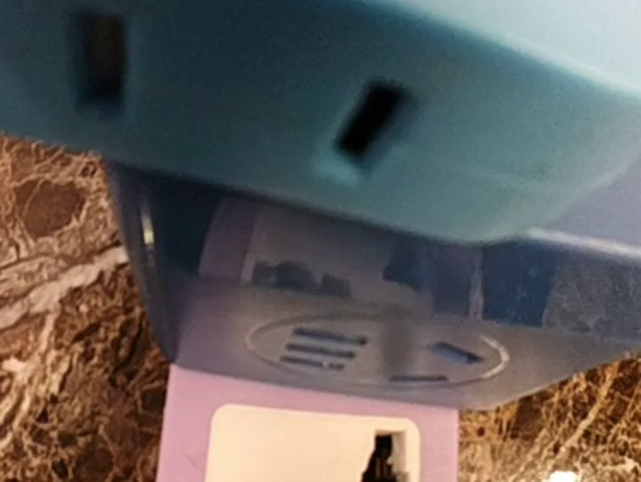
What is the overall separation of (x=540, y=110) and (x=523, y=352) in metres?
0.045

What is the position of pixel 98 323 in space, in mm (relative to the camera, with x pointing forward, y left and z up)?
(118, 47, -18)

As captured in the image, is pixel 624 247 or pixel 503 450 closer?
pixel 624 247

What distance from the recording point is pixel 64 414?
10.8 centimetres

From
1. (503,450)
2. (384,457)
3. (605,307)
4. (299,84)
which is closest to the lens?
(299,84)

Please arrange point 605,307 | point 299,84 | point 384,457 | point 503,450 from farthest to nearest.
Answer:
point 503,450
point 384,457
point 605,307
point 299,84

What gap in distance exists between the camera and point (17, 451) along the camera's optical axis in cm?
10.3

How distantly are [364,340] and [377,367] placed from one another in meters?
0.010

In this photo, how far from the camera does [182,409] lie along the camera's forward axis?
87mm

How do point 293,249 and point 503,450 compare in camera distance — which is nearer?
point 293,249

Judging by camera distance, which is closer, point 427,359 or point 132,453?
point 427,359

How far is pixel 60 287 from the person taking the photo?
12.0cm

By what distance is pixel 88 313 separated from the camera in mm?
119

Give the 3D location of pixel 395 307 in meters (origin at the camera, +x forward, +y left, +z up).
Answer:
(0.063, -0.008, -0.007)

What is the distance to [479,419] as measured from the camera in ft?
0.420

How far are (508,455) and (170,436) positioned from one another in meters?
0.081

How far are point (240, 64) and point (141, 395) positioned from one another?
0.312 feet

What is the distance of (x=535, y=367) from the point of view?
0.079 metres

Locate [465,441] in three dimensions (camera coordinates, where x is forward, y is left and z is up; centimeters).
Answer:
(12.5, -3.3, -4.5)

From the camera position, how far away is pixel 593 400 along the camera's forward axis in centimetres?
13.7

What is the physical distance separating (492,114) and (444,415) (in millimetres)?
69

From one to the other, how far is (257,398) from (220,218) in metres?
0.047

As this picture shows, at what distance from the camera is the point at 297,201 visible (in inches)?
1.86
